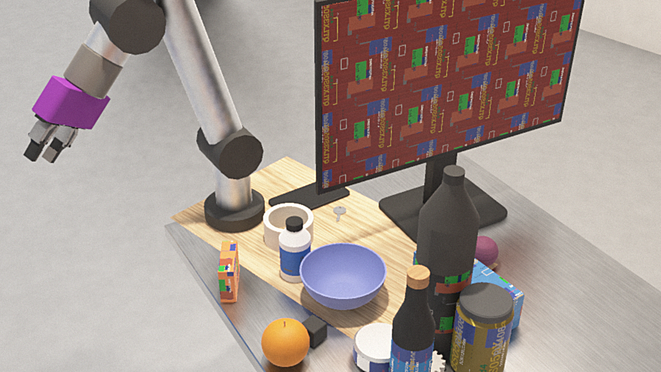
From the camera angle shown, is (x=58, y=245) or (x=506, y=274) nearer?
(x=506, y=274)

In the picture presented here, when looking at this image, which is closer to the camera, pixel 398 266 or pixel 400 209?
pixel 398 266

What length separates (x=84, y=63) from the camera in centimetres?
115.3

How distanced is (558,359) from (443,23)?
0.578 metres

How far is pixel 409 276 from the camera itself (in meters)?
0.981

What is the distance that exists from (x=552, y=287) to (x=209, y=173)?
1.698 m

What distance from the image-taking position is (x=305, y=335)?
1136 mm

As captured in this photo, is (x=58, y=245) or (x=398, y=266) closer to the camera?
(x=398, y=266)

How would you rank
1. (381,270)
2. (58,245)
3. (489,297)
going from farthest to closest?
(58,245) > (381,270) > (489,297)

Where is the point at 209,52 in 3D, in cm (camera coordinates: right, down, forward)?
(-20.2, -22.5, 125.3)

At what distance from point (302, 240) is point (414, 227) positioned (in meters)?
0.263

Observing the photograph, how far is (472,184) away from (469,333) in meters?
0.540

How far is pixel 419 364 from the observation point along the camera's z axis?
104.2 centimetres

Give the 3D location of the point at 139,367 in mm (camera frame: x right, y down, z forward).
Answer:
(-505, 480, 1969)

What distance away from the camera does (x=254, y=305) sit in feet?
4.166

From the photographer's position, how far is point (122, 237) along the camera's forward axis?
2.442 metres

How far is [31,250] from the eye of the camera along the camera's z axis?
2.383 meters

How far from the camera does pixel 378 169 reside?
1355 millimetres

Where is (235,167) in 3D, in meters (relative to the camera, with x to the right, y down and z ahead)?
(-0.174, -0.034, 1.368)

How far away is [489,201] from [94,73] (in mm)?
801

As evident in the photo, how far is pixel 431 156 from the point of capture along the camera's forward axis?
4.611 feet

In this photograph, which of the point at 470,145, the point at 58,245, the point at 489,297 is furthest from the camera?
the point at 58,245

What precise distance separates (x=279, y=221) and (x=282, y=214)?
0.056ft
